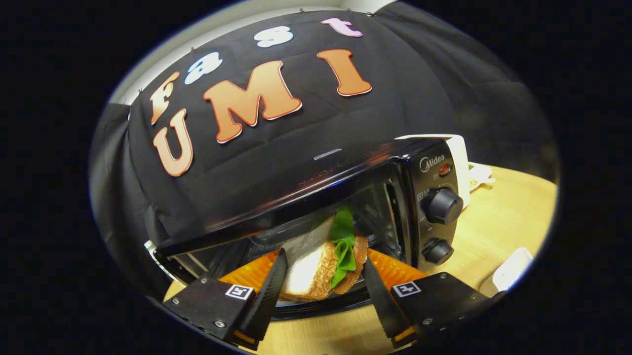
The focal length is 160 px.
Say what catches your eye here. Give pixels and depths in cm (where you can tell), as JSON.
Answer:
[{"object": "toaster oven", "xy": [434, 197], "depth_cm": 10.4}, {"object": "wooden bench", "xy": [503, 222]}, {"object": "orange tray", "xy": [395, 271], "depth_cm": 8.9}]

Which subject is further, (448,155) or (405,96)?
(405,96)

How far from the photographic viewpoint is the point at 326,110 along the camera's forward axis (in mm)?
520

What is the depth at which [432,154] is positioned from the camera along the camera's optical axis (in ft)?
0.318

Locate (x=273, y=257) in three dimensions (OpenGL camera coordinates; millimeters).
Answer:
(-41, -73, -123)

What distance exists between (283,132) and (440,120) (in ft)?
2.401

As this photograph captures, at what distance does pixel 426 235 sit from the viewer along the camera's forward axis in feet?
0.377

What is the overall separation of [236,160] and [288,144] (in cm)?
20.4

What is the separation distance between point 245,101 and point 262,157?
261 mm

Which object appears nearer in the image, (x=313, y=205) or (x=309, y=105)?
(x=313, y=205)

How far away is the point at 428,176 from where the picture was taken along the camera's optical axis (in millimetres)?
100

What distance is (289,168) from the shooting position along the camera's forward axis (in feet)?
1.811

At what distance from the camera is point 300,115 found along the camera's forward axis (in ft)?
1.690

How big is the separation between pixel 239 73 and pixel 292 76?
0.757ft

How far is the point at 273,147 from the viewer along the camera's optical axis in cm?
53.1

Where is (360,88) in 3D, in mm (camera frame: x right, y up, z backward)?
(150, 428, -510)

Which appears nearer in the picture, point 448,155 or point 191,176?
point 448,155

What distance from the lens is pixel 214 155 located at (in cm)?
51.1
